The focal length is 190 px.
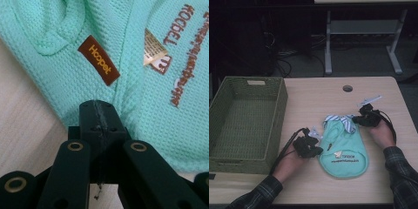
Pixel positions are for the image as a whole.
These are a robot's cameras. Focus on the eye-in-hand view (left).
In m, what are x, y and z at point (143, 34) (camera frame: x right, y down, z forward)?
(0.024, -0.044, 0.123)

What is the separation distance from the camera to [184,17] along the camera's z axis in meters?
0.149

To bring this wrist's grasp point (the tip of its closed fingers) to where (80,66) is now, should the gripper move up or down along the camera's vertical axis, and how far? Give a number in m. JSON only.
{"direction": "up", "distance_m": 0.029}

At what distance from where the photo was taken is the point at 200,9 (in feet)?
0.525

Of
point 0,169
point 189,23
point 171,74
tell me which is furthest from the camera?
point 189,23

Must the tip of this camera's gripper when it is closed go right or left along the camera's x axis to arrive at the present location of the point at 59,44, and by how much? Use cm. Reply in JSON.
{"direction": "left", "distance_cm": 2.0}

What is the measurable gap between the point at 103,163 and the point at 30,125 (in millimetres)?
52

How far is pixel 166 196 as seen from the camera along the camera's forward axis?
51 mm

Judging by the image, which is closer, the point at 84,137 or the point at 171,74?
the point at 84,137

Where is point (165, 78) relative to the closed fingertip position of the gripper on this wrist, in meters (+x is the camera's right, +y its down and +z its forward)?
(0.042, -0.023, 0.005)

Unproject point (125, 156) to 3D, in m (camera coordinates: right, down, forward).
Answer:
(0.007, 0.019, 0.072)

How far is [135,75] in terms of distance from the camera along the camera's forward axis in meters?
0.108

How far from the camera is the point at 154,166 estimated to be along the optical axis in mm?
63

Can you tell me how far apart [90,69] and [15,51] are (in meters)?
0.041

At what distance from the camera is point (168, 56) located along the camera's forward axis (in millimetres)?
127

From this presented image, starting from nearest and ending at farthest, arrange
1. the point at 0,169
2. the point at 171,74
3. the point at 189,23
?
the point at 0,169, the point at 171,74, the point at 189,23

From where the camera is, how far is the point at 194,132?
0.109 meters

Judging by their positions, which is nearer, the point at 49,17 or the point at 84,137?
the point at 84,137

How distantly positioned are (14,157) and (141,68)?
0.286ft

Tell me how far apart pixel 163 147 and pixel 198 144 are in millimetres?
22

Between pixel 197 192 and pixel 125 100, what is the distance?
0.054 meters

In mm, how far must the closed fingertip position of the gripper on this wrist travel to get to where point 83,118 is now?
28

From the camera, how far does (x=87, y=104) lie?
9.6 cm

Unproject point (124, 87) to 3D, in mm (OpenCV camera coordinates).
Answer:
(10, -9, 105)

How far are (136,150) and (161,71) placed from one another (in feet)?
0.211

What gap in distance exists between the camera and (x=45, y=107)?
0.107 metres
